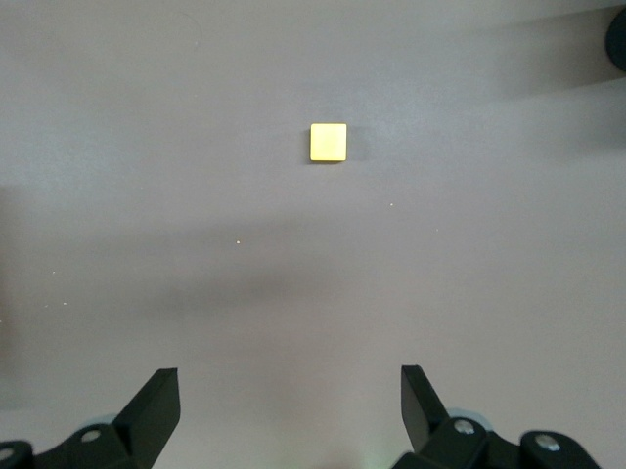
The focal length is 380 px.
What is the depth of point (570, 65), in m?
0.536
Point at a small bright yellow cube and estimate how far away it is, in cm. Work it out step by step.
Location: (329, 137)
Edges: (328, 123), (328, 160)
Apparent span = 160 − 123 = 37 px
Actual span ≈ 5.1 cm
Distance = focal length × actual span / apparent span = 380 × 5.1 / 37 = 52.4 cm
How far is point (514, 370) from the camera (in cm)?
62.5
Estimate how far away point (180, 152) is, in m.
0.578
